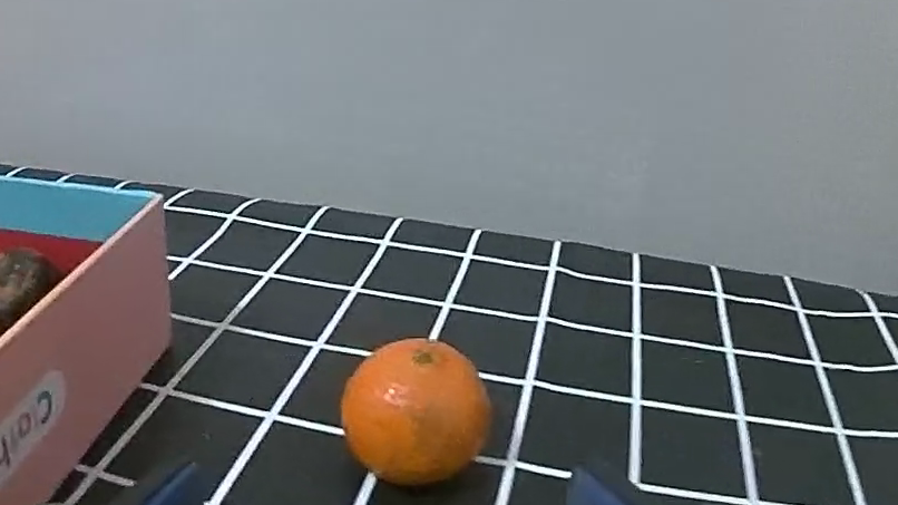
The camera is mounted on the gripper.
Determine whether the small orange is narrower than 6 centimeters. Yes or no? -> Yes
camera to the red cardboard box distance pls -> 23.1 centimeters
